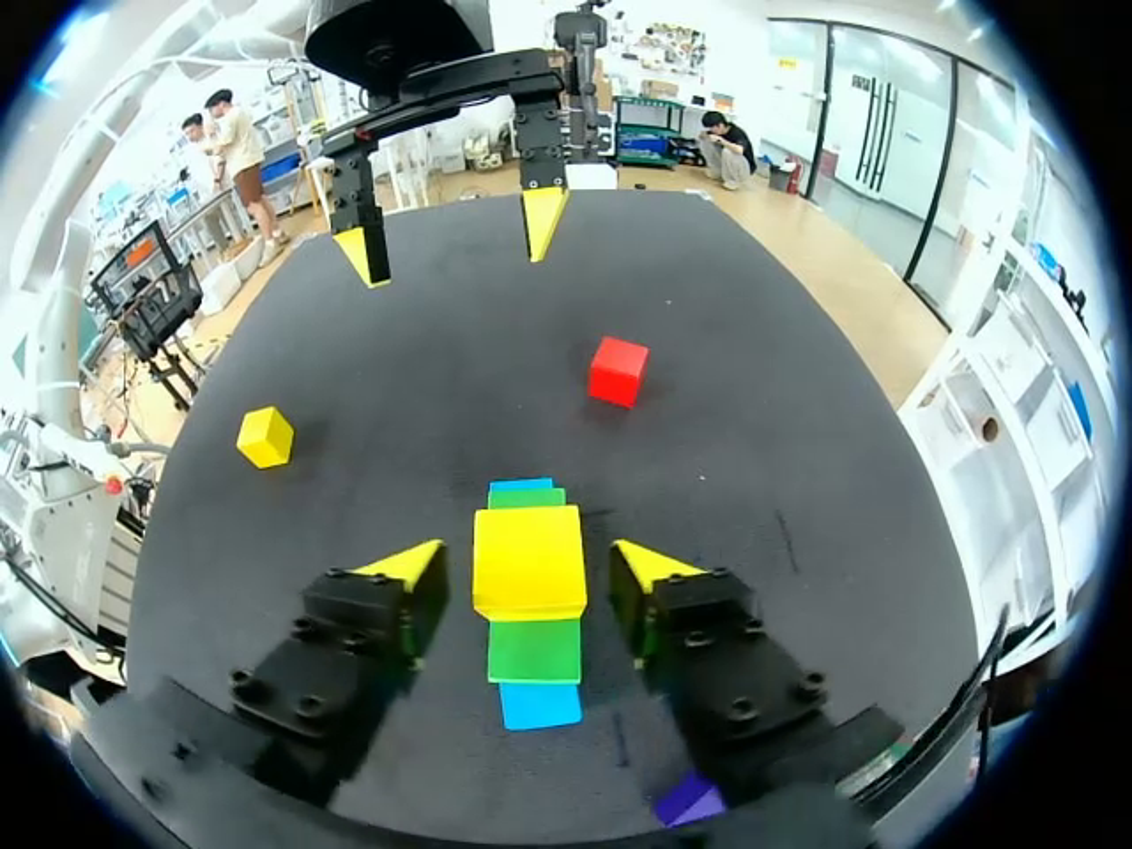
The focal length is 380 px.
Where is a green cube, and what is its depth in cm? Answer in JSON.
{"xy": [527, 653], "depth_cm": 10.3}
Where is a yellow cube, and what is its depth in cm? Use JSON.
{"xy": [266, 441], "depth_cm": 20.0}
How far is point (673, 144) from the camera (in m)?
3.14
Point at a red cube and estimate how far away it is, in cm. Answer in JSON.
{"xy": [619, 361], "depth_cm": 22.5}
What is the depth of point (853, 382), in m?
0.24
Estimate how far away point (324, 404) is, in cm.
25.4
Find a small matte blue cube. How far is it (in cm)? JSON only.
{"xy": [533, 706], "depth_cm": 11.1}
